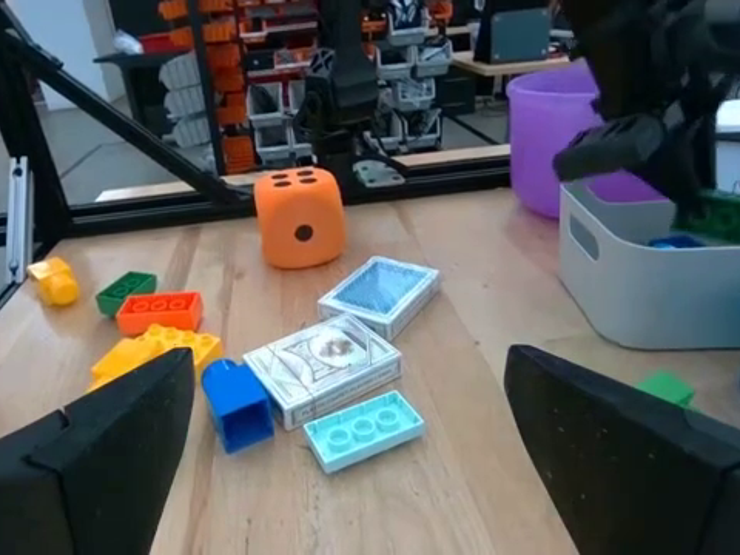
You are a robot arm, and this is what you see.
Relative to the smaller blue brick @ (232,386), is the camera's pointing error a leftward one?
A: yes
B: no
B
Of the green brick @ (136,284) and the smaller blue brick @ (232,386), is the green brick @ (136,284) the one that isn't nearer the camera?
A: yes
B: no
A
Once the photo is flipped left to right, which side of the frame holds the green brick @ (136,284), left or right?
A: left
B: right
B
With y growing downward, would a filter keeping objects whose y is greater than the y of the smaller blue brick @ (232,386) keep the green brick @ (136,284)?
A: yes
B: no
B
